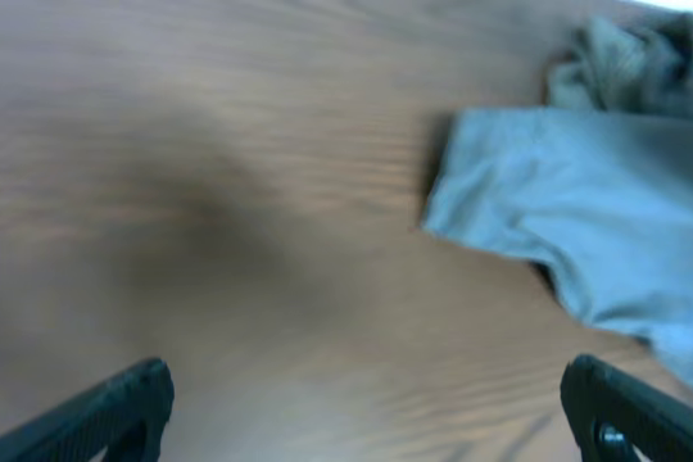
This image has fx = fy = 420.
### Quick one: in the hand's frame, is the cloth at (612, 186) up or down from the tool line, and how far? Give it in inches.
2.1 in down

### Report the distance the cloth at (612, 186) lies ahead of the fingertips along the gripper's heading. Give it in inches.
10.9 in

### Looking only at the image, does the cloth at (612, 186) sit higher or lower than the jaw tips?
Higher

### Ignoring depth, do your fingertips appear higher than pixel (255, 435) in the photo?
Yes

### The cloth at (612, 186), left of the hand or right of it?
Right

